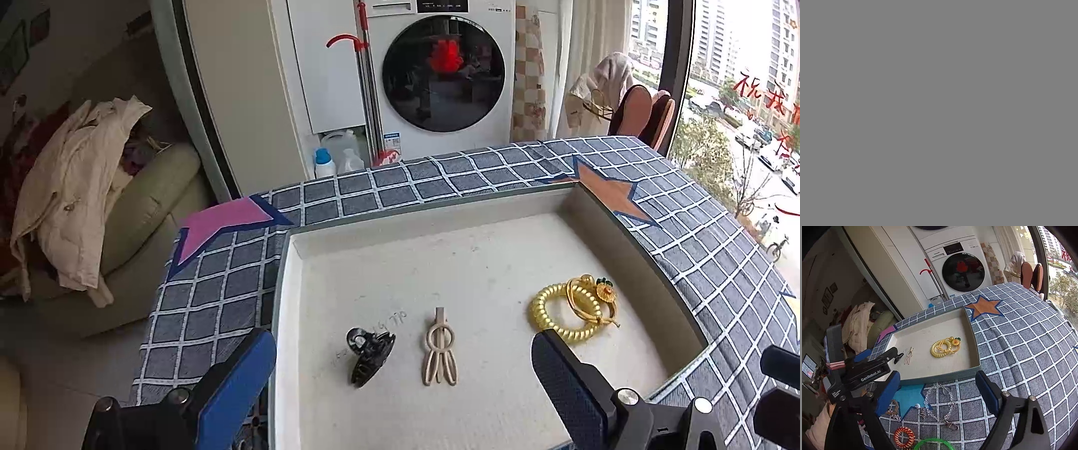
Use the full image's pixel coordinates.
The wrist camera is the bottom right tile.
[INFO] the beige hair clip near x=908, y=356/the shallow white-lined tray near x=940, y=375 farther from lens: The beige hair clip
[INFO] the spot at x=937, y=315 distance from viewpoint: 33 cm
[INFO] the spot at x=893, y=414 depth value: 19 cm
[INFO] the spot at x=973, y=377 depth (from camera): 19 cm
